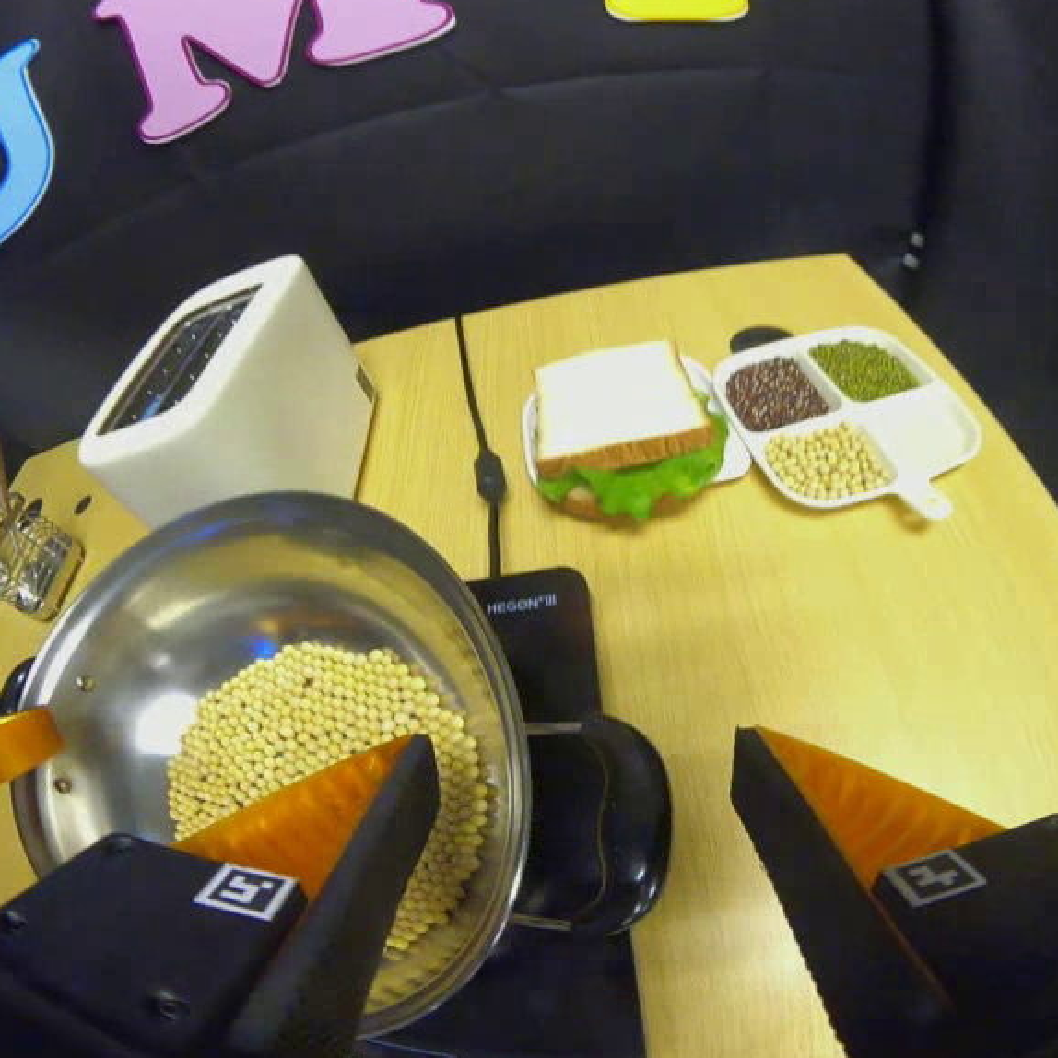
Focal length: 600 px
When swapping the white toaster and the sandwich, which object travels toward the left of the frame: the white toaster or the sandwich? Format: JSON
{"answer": "the sandwich"}
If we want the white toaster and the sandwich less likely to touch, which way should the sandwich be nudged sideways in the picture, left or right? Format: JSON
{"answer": "right"}
